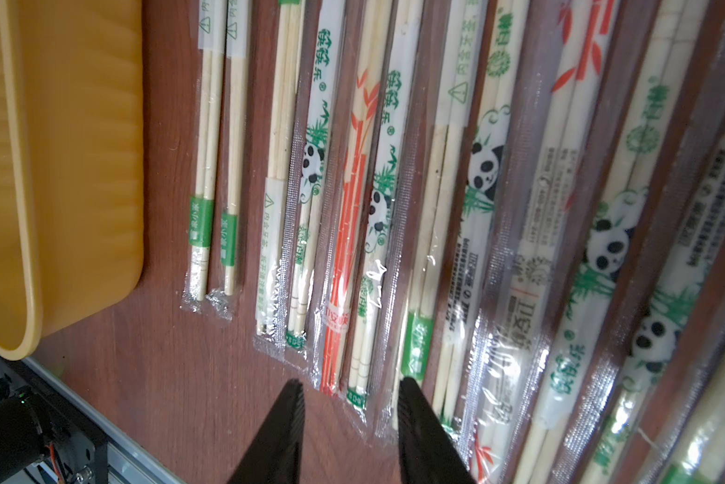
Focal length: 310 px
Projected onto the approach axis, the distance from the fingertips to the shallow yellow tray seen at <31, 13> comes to 0.08 m.
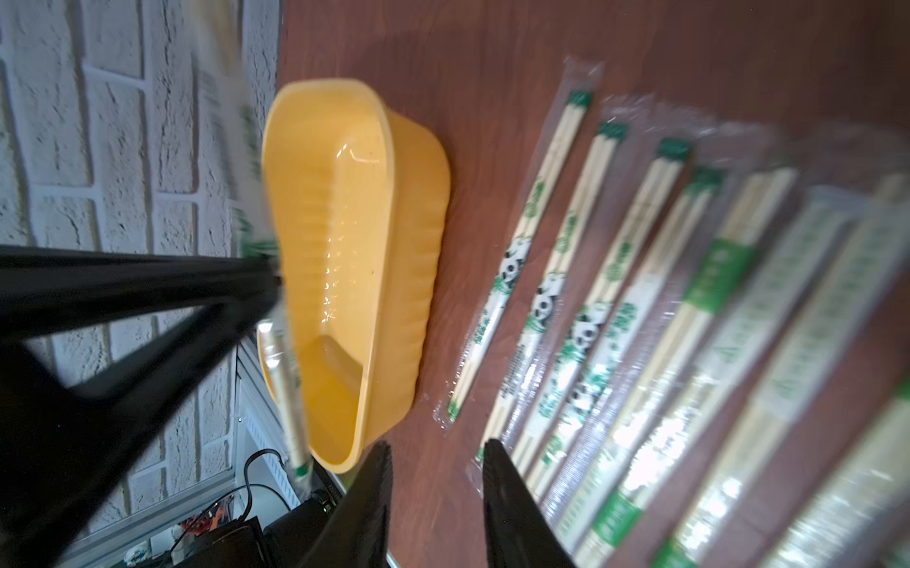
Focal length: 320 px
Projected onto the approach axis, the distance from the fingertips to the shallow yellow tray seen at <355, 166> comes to 0.22 m.
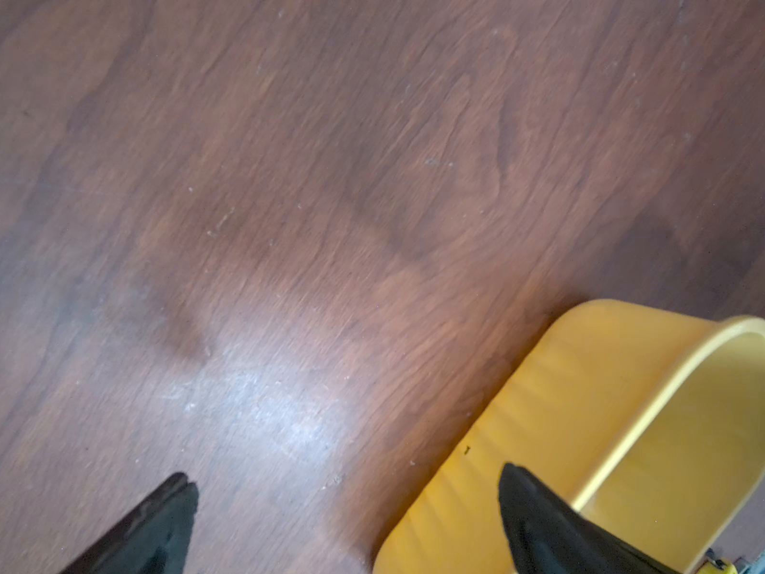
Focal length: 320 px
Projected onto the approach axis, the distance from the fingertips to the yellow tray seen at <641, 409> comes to 0.04 m.
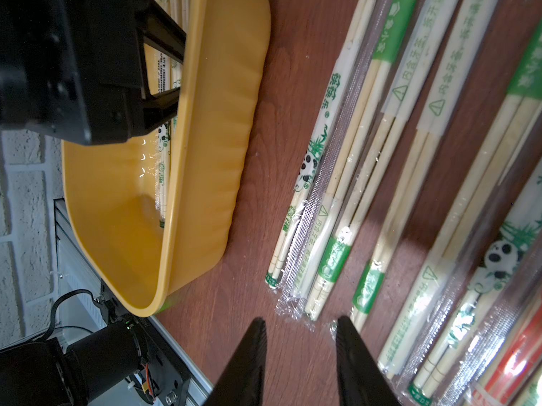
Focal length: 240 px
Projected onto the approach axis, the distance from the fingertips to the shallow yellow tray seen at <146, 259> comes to 0.11 m.
